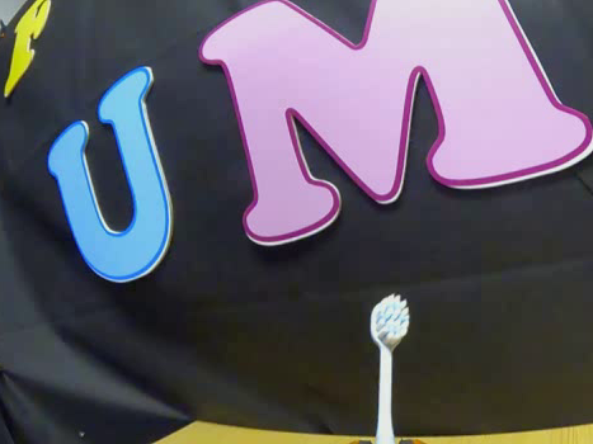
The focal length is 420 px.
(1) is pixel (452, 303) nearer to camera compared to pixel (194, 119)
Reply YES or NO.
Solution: YES
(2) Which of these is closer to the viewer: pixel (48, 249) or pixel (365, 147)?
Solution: pixel (365, 147)
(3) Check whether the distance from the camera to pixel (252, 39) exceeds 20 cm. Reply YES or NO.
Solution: YES
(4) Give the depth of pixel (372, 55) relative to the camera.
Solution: about 36.0 cm
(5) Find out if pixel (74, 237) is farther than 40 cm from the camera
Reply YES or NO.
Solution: YES
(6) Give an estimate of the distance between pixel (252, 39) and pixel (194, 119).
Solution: about 12.7 cm
